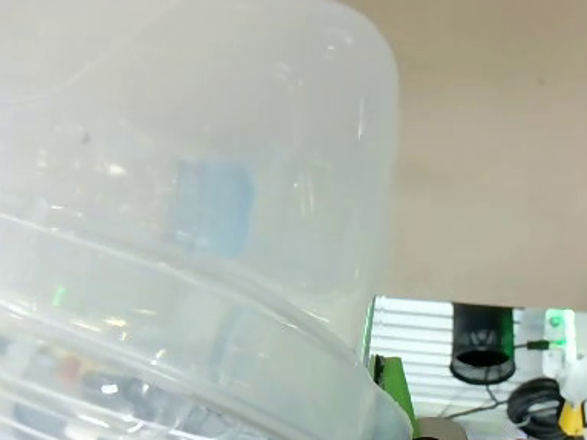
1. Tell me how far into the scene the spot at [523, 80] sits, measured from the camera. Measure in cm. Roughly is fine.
Depth: 32 centimeters.
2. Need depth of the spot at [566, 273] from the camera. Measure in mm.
414 millimeters or so.
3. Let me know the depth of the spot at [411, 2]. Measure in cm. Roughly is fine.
Approximately 30 centimeters.
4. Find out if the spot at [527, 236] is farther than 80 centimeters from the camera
Nope.
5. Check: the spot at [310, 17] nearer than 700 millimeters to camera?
Yep.
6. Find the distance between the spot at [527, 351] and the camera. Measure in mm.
The spot at [527, 351] sits about 665 millimeters away.
